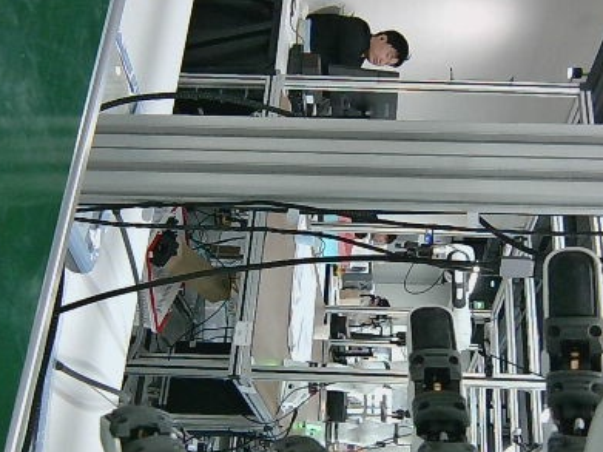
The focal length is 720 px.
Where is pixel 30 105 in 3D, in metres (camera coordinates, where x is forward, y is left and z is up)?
(0.314, 0.112, 0.050)

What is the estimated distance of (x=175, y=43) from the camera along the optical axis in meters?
1.393

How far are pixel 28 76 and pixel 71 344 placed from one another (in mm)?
754

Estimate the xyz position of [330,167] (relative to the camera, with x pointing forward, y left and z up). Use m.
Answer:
(0.509, -0.021, 0.041)

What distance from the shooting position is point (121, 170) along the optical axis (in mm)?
528

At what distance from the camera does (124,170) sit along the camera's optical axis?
52.7 centimetres

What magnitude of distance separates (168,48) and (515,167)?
98.3 cm

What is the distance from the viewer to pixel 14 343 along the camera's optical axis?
0.306 metres

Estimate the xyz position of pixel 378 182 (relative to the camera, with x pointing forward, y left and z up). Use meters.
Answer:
(0.506, -0.055, 0.030)

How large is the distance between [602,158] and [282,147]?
226mm

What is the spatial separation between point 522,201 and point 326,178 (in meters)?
0.139

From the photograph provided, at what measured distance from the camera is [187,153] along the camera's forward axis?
52.4 centimetres

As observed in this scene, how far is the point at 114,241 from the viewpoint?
1.090 metres

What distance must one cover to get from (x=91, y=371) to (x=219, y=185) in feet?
2.185

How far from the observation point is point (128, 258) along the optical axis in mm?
1156

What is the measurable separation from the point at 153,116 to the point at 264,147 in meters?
0.089

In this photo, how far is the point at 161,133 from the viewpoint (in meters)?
0.535

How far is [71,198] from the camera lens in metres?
0.364
